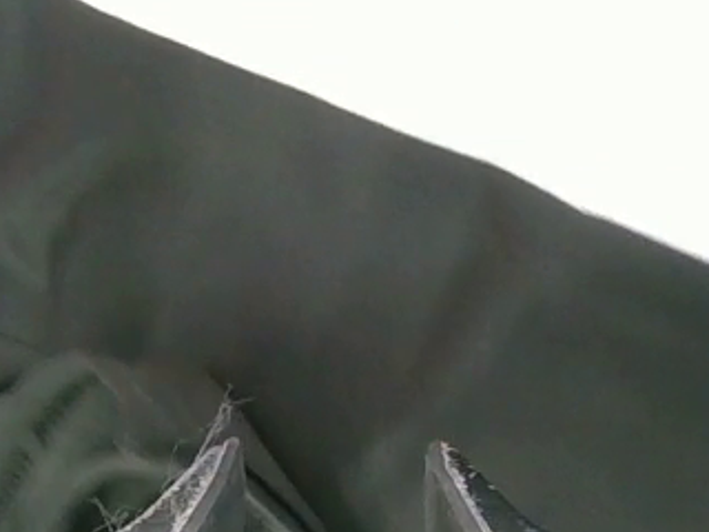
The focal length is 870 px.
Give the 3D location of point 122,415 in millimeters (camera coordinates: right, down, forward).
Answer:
(-55, 35, 202)

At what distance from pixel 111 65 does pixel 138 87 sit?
1.1 centimetres

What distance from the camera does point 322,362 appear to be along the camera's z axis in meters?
0.184

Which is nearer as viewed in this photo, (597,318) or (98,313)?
(597,318)

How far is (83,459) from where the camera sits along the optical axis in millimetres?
208

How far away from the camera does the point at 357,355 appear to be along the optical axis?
0.181 m

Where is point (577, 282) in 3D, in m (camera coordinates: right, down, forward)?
(0.041, 0.003, 0.162)

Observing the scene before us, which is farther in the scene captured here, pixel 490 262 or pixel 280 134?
pixel 280 134

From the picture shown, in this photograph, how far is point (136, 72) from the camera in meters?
0.213

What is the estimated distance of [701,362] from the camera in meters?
0.152

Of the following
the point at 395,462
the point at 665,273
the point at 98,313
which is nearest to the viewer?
the point at 665,273

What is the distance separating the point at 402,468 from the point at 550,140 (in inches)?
2.81

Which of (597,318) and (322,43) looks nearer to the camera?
(597,318)

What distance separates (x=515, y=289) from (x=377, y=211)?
0.113 feet

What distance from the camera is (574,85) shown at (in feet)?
0.549

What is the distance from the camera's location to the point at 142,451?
19.9 cm

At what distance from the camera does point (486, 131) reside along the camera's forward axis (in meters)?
0.176

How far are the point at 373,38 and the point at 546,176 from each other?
4.8 cm

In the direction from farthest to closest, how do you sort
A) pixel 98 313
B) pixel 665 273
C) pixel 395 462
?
pixel 98 313
pixel 395 462
pixel 665 273

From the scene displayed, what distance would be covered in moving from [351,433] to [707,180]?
0.276 feet

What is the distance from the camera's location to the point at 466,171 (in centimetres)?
17.5

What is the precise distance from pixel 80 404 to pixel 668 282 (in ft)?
0.451

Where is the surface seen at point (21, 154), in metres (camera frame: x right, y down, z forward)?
(-0.087, -0.029, 0.227)
